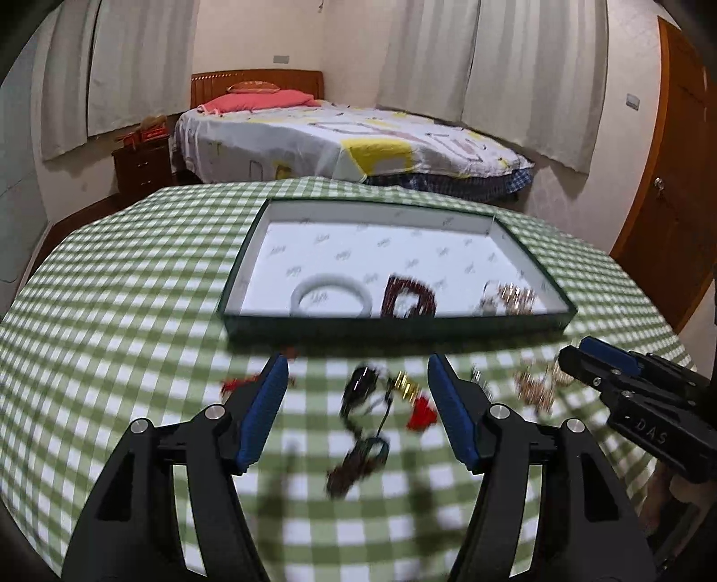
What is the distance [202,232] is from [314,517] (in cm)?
34.5

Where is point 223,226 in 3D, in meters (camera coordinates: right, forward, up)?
(-0.182, 0.335, 0.084)

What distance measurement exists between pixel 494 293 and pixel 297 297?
0.681 ft

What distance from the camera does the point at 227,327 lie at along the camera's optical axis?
18.2cm

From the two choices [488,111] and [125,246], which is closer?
[125,246]

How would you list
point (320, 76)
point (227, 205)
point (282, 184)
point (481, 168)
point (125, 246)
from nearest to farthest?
point (125, 246)
point (227, 205)
point (282, 184)
point (481, 168)
point (320, 76)

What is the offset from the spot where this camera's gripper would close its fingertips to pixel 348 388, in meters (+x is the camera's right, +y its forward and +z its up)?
(-0.006, 0.041, -0.030)

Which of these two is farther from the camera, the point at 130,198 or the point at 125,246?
the point at 130,198

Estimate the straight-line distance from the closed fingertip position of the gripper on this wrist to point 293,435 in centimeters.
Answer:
7.1

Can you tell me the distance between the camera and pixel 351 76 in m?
2.049

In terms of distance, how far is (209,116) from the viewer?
1.301 meters

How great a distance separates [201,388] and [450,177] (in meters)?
0.895

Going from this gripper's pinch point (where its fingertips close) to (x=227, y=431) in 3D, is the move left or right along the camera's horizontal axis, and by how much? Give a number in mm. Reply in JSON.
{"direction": "left", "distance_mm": 39}

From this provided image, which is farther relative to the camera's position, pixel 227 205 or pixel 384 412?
pixel 227 205

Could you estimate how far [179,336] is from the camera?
0.631 ft

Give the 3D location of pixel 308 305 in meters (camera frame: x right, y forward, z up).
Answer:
(-0.043, 0.238, -0.014)

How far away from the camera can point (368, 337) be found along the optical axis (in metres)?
0.202

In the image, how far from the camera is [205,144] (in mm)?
1138

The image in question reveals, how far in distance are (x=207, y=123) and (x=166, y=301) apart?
1417mm

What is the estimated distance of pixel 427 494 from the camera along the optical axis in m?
0.125

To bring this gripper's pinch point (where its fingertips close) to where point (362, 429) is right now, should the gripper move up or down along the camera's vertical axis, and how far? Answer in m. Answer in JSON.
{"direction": "down", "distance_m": 0.053}

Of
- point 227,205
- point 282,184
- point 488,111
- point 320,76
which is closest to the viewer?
point 227,205

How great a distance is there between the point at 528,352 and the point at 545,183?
1668 mm

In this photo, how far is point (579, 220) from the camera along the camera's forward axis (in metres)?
1.255

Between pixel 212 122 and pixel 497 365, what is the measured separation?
1.512 m

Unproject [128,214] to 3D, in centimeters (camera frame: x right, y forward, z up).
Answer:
(-41.5, 35.5, 13.4)

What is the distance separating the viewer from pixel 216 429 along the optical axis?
6.6 centimetres
